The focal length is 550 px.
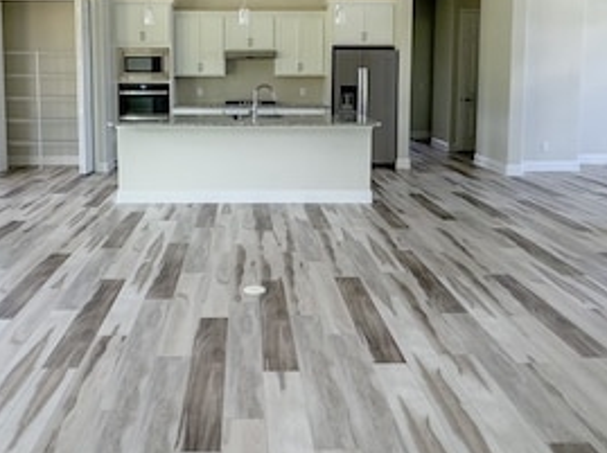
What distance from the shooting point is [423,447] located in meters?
2.46

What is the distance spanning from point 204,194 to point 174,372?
3.47 metres

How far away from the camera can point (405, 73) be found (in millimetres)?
8002

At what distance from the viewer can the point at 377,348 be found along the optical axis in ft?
10.5

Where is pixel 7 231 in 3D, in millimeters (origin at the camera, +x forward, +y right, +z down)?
(4910, -2738, 6)

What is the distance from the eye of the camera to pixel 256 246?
4761mm

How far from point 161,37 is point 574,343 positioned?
6521 millimetres

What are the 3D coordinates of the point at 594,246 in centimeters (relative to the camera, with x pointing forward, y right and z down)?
(502, 238, 8)

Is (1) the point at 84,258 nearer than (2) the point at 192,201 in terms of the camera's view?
Yes

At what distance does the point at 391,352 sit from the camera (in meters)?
3.15

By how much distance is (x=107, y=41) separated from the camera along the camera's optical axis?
7264mm

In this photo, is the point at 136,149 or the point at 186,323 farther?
the point at 136,149

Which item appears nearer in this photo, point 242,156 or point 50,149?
point 242,156

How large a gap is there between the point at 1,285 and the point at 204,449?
2254mm

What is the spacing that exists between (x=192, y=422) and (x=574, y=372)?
1865mm

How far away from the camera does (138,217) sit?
550cm

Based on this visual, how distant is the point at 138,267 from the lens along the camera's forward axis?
4212 millimetres

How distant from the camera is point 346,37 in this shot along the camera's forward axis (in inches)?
312

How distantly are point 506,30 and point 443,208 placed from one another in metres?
3.24

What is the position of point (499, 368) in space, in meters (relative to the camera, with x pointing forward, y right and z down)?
(3.07, 0.94, 0.65)

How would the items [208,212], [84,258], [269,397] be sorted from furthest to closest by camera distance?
[208,212] → [84,258] → [269,397]

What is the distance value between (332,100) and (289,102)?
0.79 meters

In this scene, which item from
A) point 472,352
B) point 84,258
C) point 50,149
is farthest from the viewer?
point 50,149
